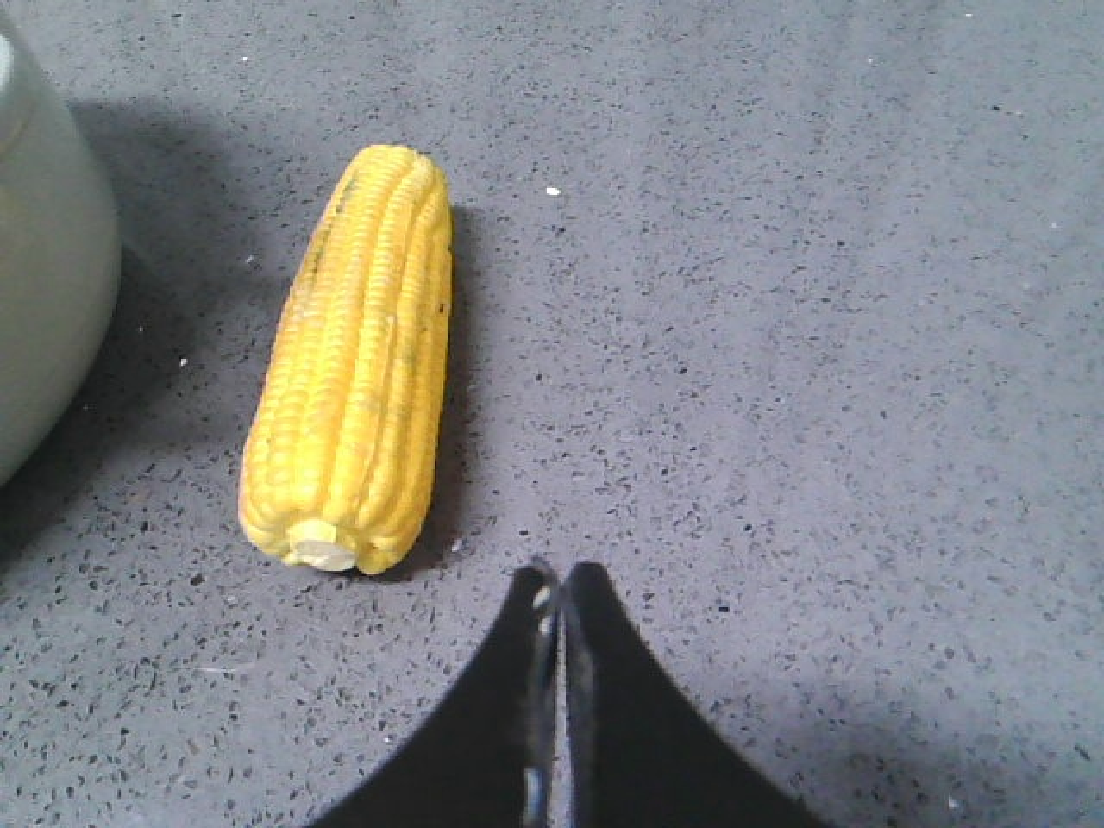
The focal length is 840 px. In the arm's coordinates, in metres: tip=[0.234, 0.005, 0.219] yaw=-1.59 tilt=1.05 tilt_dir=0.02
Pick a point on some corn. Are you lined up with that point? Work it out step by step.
Corn: at (342, 435)
Going straight down, the gripper lands at: (596, 822)
Offset right in the picture: about -0.059 m
Offset up in the picture: about 0.081 m
Picture right, in the arm's axes = (cos(yaw), sin(yaw)) = (cos(-1.59), sin(-1.59)) = (-0.019, -1.000)
Picture up, in the arm's axes = (-sin(yaw), cos(yaw)) = (1.000, -0.019)
Move = offset right * picture right + offset up * picture up = -0.059 * (-0.019, -1.000) + 0.081 * (1.000, -0.019) = (0.082, 0.057) m
Goal = tip + move = (0.234, 0.005) + (0.082, 0.057) = (0.316, 0.062) m
Length of the move = sqrt(0.082^2 + 0.057^2) = 0.100 m
Lined up (within 0.02 m)? 0.100 >= 0.02, so no
